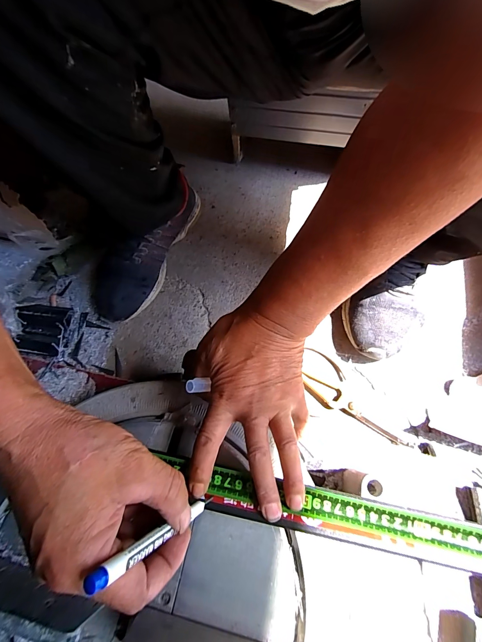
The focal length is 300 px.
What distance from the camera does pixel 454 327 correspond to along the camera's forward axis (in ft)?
1.53

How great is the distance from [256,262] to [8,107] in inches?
15.11

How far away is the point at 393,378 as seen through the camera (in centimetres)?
43.6

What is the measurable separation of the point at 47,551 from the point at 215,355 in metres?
0.17

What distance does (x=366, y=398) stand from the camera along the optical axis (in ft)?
1.38

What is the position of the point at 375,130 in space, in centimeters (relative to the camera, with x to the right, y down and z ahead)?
(8.5, -12.0, 18.8)

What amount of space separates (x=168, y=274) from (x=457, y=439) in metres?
0.50

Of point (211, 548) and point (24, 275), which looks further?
point (24, 275)

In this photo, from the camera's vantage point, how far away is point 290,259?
24.7 cm

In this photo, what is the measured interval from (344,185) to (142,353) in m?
0.38

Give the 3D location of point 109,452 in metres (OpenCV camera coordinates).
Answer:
(-0.081, 0.081, 0.184)

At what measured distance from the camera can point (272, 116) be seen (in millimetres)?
530

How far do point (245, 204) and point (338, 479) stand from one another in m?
0.49

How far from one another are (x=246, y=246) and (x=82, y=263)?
302 mm

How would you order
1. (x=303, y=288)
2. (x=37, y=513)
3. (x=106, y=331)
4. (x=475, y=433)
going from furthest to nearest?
(x=106, y=331)
(x=475, y=433)
(x=303, y=288)
(x=37, y=513)

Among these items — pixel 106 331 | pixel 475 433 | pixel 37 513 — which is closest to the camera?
pixel 37 513

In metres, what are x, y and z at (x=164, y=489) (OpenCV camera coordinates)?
(-0.051, 0.113, 0.201)

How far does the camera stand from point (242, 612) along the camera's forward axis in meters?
0.26

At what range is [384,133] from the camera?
18.4 cm

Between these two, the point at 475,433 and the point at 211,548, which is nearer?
the point at 211,548

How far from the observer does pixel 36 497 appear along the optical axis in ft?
0.54

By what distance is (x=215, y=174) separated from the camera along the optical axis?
62.9cm

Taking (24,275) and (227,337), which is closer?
(227,337)
